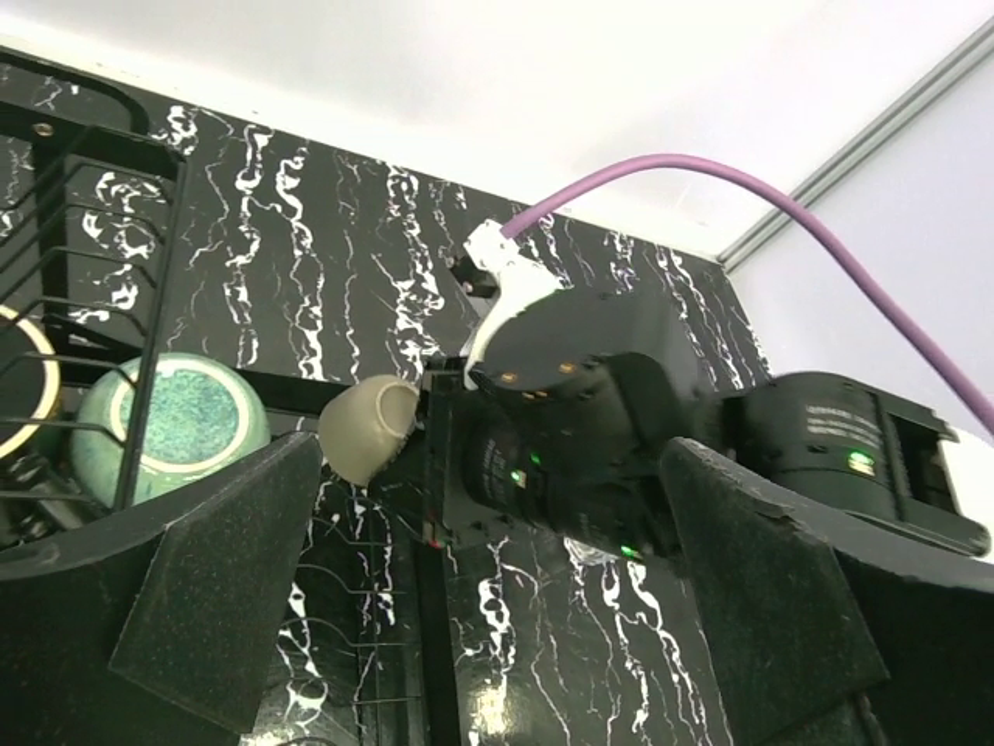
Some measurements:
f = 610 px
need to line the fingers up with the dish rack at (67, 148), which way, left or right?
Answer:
Left, I think.
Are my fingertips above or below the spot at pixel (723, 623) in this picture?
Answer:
In the picture, the fingertips are above the spot at pixel (723, 623).
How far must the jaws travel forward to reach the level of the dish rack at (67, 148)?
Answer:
15.0 centimetres.
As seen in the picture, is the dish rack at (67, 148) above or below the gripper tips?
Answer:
The dish rack at (67, 148) appears above the gripper tips in the picture.
